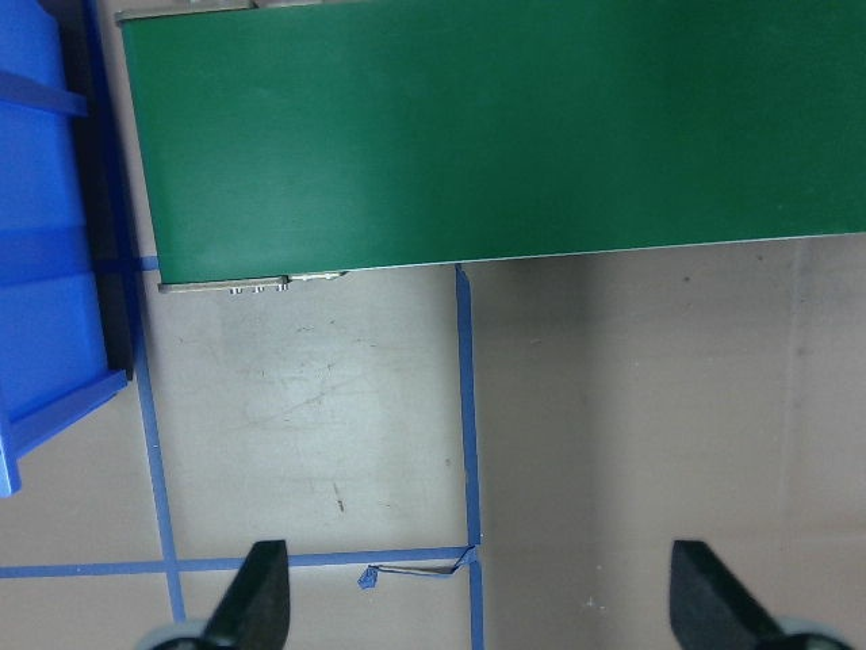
The left-right offset of the blue bin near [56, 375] with respect to the end effector is 25.4 cm to the left.
Looking down the gripper's axis, the fingertips are behind the blue bin by 23.5 cm.
